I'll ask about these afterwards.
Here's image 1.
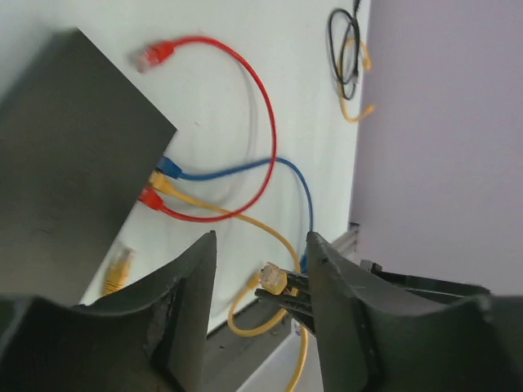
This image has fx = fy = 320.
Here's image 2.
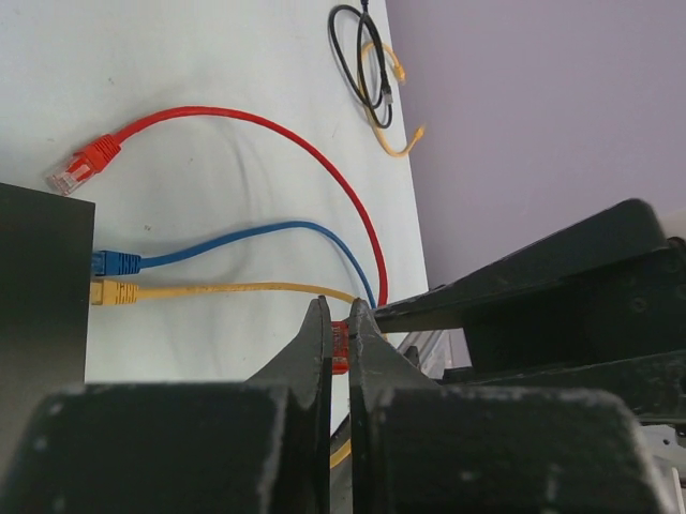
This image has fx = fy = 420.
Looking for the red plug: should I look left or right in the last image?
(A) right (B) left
(B)
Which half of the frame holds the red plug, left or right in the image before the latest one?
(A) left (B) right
(A)
